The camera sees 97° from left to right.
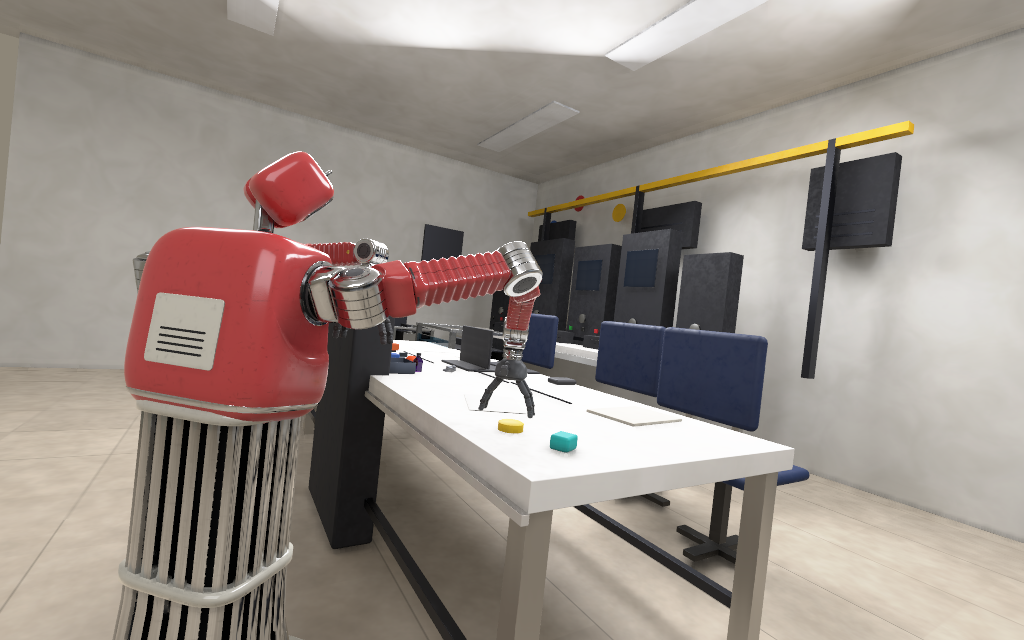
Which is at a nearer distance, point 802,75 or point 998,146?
point 998,146

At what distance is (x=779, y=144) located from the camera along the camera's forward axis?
14.806 ft

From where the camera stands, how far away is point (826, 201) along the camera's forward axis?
374.1 cm

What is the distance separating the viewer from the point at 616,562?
2173 mm

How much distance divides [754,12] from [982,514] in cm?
382.2

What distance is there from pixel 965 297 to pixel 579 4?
3.507 metres

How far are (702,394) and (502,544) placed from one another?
3.955 ft

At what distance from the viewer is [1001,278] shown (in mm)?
3136

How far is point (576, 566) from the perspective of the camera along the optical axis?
2100mm

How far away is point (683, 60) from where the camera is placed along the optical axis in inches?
155.55

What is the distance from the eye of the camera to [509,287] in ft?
3.355

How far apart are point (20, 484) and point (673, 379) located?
3341 mm

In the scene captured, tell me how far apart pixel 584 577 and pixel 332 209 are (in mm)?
5823

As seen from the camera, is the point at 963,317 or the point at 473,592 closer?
the point at 473,592

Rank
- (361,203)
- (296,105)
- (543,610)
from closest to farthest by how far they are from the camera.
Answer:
(543,610)
(296,105)
(361,203)

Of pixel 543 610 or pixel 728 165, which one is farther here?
pixel 728 165

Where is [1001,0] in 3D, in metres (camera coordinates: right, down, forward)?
(3.136, -2.047, 2.934)

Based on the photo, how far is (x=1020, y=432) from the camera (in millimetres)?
3002

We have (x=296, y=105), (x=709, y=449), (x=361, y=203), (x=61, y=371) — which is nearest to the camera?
(x=709, y=449)

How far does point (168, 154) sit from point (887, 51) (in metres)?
7.183

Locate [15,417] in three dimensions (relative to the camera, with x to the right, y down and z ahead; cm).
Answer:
(-356.5, 70.0, 328.8)

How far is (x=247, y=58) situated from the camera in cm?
473.0

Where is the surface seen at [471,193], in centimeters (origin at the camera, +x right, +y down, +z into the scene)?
(-65.9, -205.7, 744.8)
